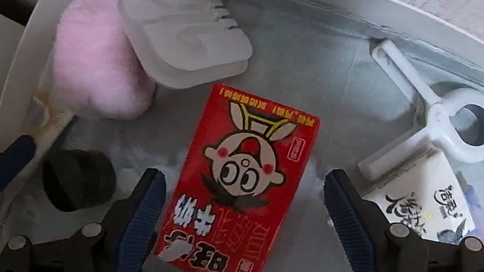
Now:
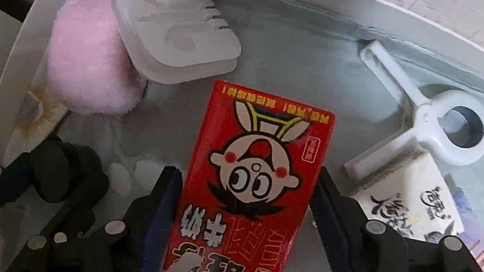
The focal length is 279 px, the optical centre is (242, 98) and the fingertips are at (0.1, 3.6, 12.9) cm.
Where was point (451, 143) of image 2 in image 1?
[462, 140]
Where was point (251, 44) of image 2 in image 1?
[262, 45]
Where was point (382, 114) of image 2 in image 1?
[394, 113]
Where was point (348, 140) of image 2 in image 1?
[360, 138]
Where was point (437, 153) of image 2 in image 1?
[449, 152]
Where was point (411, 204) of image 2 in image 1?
[424, 202]
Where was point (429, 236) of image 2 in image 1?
[442, 234]
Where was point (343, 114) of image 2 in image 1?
[355, 114]
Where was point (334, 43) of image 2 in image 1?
[345, 42]
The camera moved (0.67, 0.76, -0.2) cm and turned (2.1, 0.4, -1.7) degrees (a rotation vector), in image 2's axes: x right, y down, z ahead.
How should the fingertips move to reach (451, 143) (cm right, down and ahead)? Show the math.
Same point in image 1: (462, 140)
Lens distortion: too large to triangulate
Estimated depth ≈ 12.9 cm
Right of the camera ≈ 12.3 cm
Down from the camera ≈ 2.7 cm
Offset = (right, down, depth) - fingertips = (12.3, 2.7, 12.9) - (0.1, 3.6, 12.9) = (12.2, -0.9, 0.0) cm
Between the fingers? no
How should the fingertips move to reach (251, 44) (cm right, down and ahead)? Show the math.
Same point in image 1: (262, 45)
Lens distortion: small
Without the rotation = (262, 45) rotated by (-2.1, -0.4, 1.7) degrees = (261, 56)
Disparity in y = 56 - 44 = 12 px
Pixels from centre = 56 - 98 = -42 px
Depth = (focal length × move down - pixels from centre × move ahead) / disparity = (279 × 0.76 - (-42) × (-0.2)) / 12 = (212.04 - 8.4) / 12 = 203.64 / 12 = 17.0 cm
Right of the camera = (x - centre x) × depth / focal length = (251 - 242) × 17.0 / 279 = 0.5 cm
Down from the camera = (y - centre y) × depth / focal length = (44 - 98) × 17.0 / 279 = -3.3 cm
Offset = (right, down, depth) - fingertips = (0.5, -3.3, 17.0) - (0.1, 3.6, 12.9) = (0.4, -6.9, 4.1) cm
Between the fingers? no
